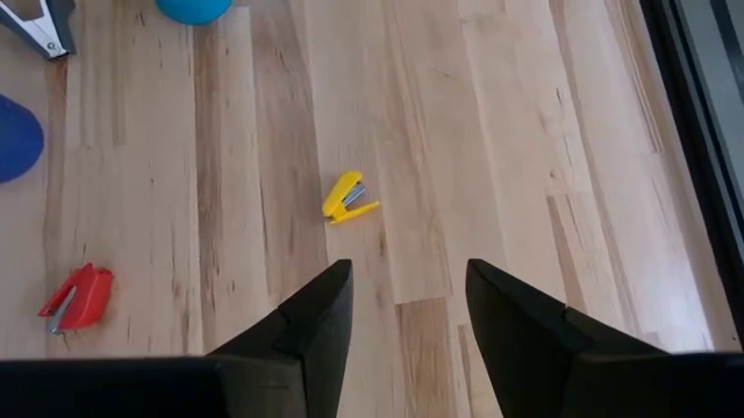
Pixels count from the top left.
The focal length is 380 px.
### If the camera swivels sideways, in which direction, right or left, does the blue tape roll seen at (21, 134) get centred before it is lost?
left

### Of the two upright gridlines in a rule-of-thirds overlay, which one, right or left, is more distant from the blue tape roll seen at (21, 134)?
right

